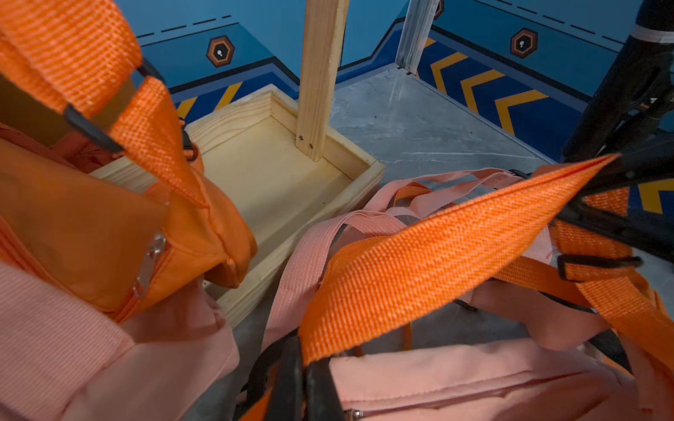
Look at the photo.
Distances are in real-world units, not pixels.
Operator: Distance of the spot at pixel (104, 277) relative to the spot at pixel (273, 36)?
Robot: 427 millimetres
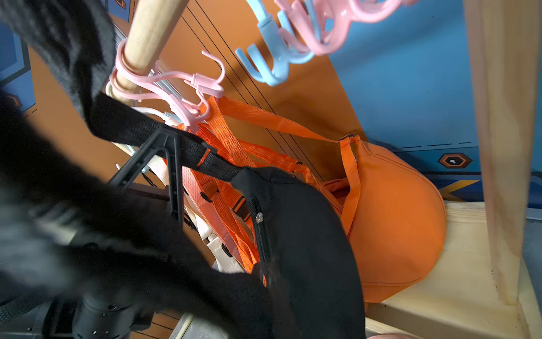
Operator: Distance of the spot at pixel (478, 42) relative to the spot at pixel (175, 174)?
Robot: 203 millimetres
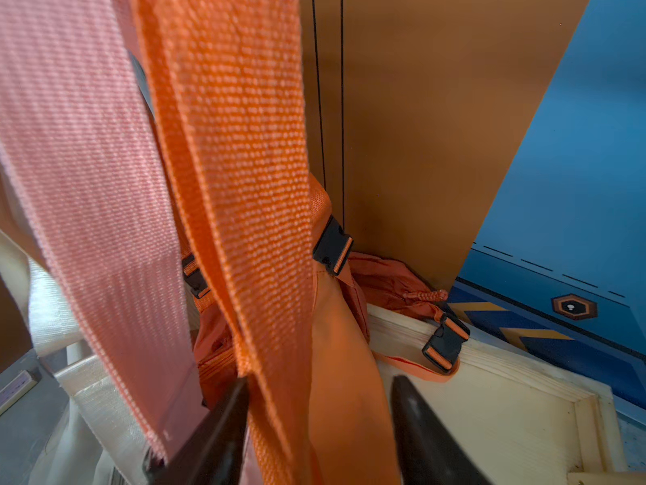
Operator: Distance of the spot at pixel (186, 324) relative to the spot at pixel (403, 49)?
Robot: 301 millimetres
